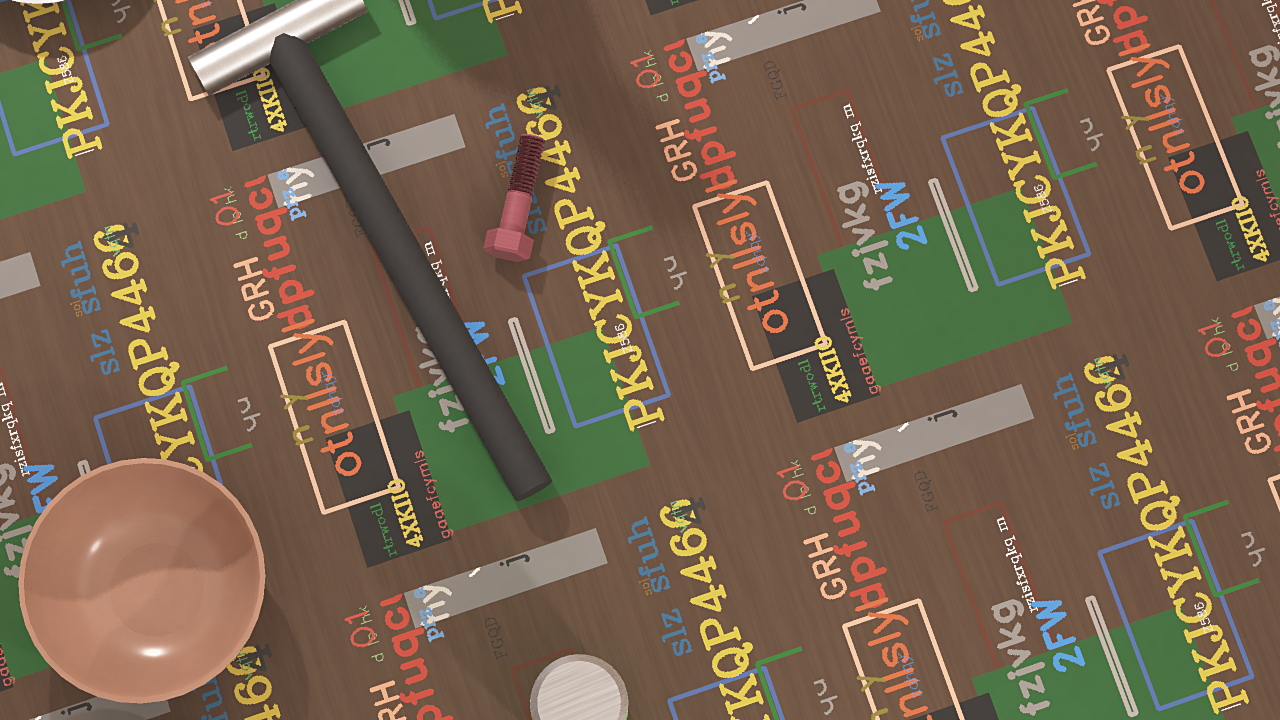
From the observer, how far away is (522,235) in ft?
5.242

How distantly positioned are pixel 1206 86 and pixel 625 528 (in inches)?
17.79

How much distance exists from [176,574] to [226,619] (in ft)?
0.140

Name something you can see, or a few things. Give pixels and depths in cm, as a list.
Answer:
- hammer (376, 215): 159.8 cm
- bolt (517, 204): 160.5 cm

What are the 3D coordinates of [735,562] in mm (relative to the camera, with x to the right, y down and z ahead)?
(57, 120, 1583)

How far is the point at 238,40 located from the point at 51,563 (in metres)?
0.335

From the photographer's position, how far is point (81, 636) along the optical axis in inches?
61.25

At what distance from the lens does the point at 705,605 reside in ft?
5.177

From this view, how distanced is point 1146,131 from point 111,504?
0.666m

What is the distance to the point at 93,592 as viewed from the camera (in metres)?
1.571

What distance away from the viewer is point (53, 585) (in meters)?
1.554

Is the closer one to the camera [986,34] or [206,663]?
[206,663]

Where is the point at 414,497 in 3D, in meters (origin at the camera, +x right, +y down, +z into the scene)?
(-0.135, 0.082, 1.590)

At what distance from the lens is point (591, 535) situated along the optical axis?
1586 millimetres

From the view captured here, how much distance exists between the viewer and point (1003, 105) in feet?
5.383

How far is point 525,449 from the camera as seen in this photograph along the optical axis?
1572 mm
